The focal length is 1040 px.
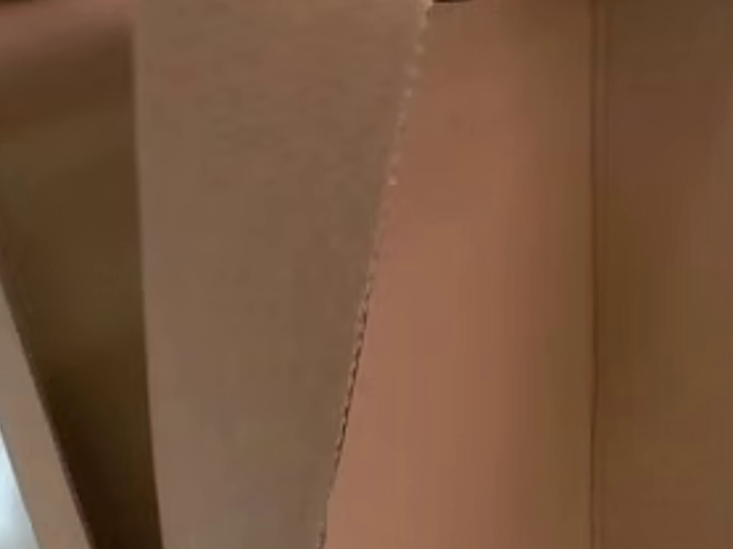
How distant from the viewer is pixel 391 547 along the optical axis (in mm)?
264

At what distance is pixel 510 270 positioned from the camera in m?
0.281

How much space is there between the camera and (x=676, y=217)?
285 millimetres

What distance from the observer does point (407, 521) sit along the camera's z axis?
267 mm

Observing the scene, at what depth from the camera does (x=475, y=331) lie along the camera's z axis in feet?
0.902

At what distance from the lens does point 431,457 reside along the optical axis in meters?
0.270

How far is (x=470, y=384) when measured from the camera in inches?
10.91

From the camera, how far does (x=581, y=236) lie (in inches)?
11.83
